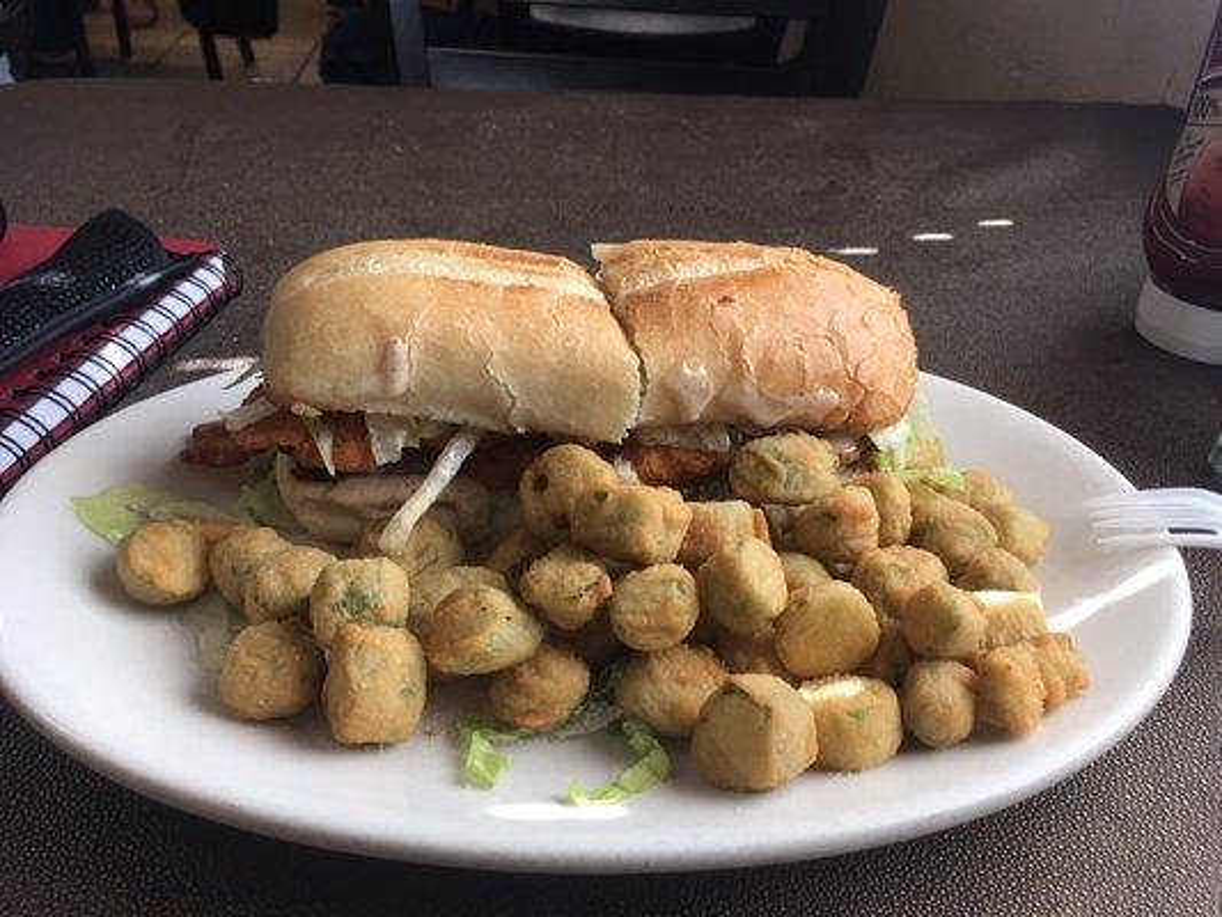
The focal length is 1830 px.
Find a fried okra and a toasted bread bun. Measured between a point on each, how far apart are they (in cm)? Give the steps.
Fried okra: at (753, 734), depth ≈ 37.4 cm
Toasted bread bun: at (452, 340), depth ≈ 46.4 cm
Offset in the image plane ≈ 11.1 cm
Depth offset = 46.4 − 37.4 = 9.0 cm
Distance = √(offset in the image plane² + depth offset²) = √(11.1² + 9.0²) = 14.3 cm
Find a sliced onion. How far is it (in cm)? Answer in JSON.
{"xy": [429, 489], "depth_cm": 45.8}
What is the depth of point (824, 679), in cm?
40.3
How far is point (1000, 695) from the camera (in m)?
0.39
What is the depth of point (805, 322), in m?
0.48
